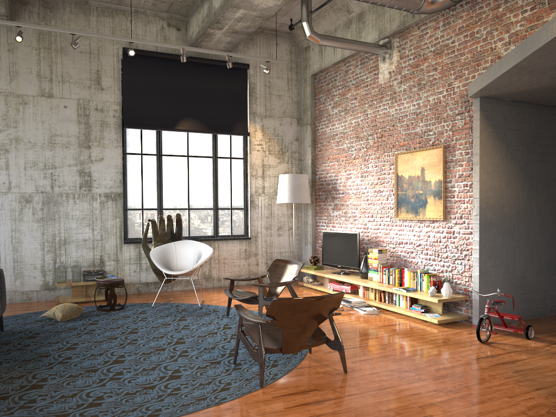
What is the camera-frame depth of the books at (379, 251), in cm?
791.9
